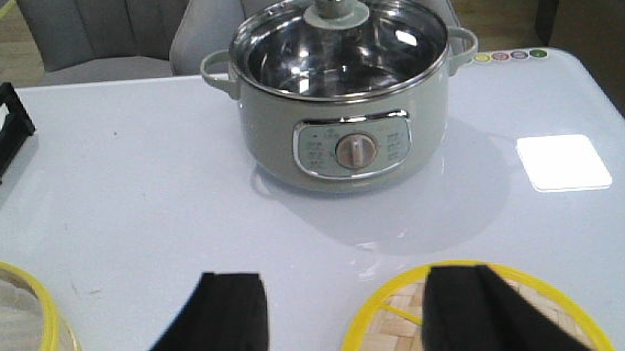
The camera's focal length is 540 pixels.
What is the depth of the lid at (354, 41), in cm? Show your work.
True size: about 23.3 cm
Endpoints: (233, 41), (447, 41)
Size in pixels = 447 - 233 = 214 px
Depth = focal length * true size / size in pixels = 540 * 23.3 / 214 = 58.8 cm
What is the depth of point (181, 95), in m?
0.785
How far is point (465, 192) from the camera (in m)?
0.605
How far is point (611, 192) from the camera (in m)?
0.592
